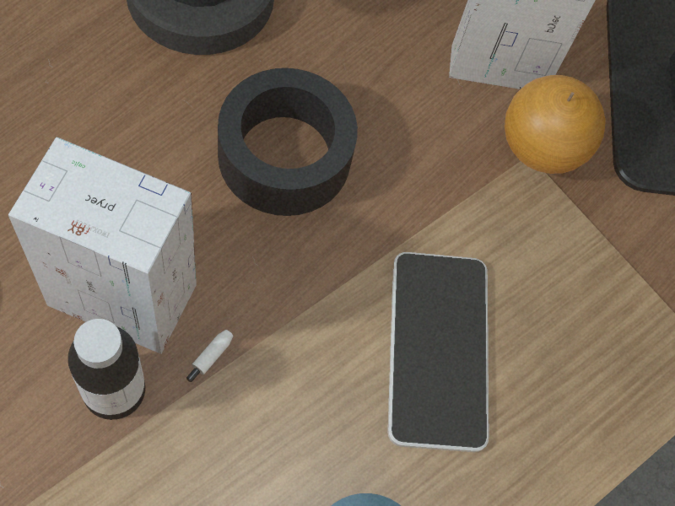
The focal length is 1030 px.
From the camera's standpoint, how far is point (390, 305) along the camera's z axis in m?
0.82

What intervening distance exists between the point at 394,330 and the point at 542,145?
0.19 m

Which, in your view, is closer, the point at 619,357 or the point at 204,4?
the point at 619,357

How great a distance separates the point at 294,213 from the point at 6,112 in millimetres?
257

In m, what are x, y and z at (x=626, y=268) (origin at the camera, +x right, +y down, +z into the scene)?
(0.242, 0.013, 0.857)

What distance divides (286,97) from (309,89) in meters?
0.02

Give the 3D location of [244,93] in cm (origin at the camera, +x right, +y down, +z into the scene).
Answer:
(-7.6, -13.0, 83.3)

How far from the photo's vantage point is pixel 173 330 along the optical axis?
79.5 centimetres

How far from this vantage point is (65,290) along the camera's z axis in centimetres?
74.0

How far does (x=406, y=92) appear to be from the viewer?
0.91 meters

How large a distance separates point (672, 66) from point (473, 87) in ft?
0.60

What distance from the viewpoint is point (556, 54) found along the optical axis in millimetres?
868

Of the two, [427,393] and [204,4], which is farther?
[204,4]

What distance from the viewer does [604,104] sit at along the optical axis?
924 millimetres

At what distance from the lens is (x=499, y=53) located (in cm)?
87.6

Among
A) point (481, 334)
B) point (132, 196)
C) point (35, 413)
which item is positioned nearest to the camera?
point (132, 196)

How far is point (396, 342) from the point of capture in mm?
800
